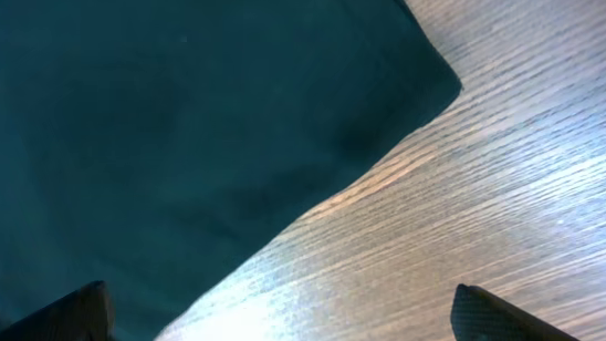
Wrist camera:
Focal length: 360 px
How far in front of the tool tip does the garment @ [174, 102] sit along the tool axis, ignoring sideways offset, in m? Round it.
0.09 meters.
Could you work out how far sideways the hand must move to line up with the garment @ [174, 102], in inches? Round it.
Left 2 inches.
